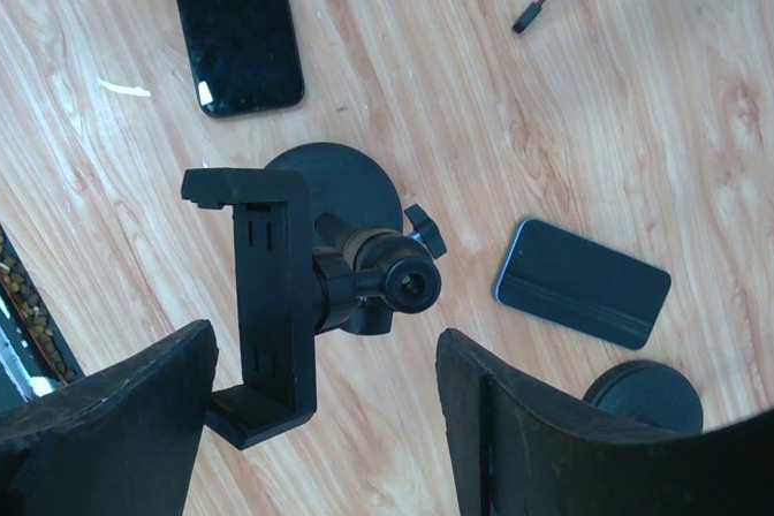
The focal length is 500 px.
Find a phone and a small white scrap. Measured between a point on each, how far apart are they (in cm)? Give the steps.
Phone: pixel (242, 46), depth ≈ 32.4 cm
Small white scrap: pixel (134, 91), depth ≈ 32.5 cm
Offset in the image plane ≈ 7.8 cm
Depth offset = 32.5 - 32.4 = 0.1 cm
Total distance = sqrt(offset in the image plane^2 + depth offset^2) = sqrt(7.8^2 + 0.1^2) = 7.8 cm
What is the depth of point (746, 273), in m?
0.421
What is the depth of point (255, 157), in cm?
34.3
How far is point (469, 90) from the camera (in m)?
0.361
